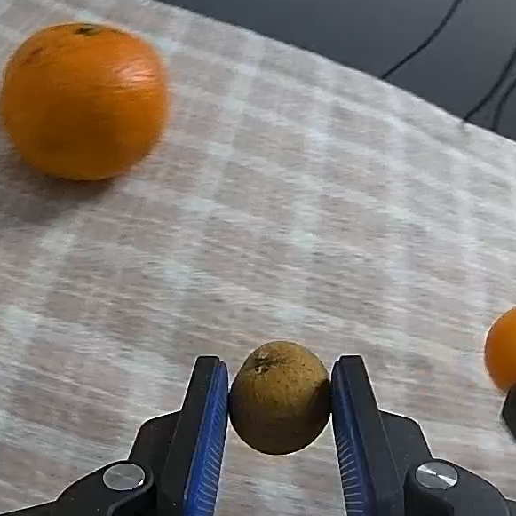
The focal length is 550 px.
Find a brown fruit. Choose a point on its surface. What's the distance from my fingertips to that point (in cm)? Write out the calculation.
Where the fingertips would meet: pixel (279, 375), depth ≈ 13.1 cm
Brown fruit: pixel (278, 398), depth ≈ 11.7 cm
Forward = object depth - fingertip depth = 11.7 - 13.1 = -1.4 cm
Right of the fingertips ≈ 0.0 cm
Down from the fingertips ≈ 0.2 cm
Straight-line distance = √(forward² + right² + down²) = √((-1.4)² + 0.0² + 0.2²) = 1.4 cm
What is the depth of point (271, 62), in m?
0.327
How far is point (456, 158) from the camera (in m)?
0.342
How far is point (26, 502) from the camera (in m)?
0.137
